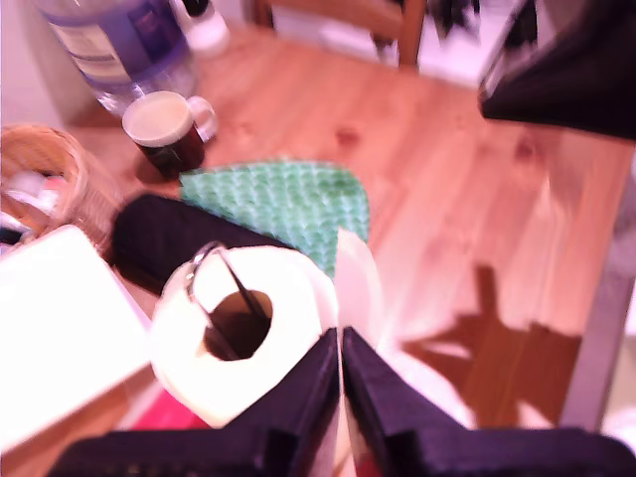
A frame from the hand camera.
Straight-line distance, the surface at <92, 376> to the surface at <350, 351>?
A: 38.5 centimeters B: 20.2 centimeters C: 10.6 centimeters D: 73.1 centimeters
A
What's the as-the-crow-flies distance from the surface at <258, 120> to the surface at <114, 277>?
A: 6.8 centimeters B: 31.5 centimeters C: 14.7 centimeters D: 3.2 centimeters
B
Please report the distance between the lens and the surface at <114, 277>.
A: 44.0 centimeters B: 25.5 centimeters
A
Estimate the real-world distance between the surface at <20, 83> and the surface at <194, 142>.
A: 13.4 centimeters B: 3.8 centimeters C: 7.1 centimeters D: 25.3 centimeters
D
